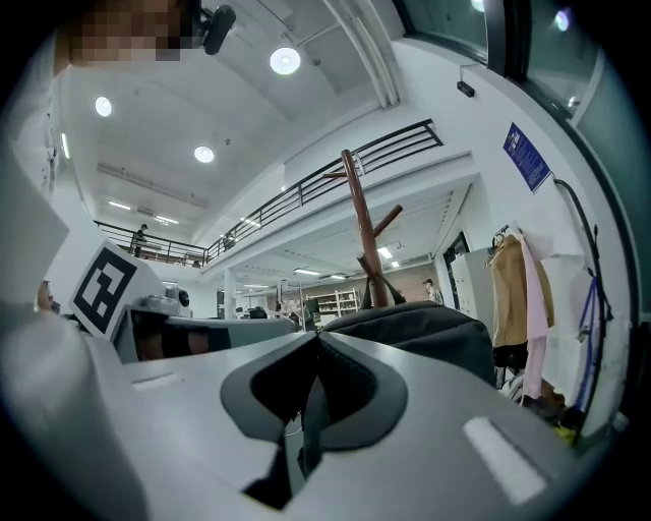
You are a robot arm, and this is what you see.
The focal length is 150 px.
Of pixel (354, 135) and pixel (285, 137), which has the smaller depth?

Pixel (354, 135).

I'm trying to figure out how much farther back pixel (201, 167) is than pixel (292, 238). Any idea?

1.43 metres.

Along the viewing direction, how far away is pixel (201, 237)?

6.62 metres.

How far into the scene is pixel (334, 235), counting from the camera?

3.36 metres.

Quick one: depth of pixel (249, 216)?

3.94 metres.

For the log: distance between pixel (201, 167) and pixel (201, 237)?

3.84 metres.

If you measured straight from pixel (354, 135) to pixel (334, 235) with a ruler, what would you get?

2.17 metres.

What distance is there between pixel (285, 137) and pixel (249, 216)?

2.44 metres.

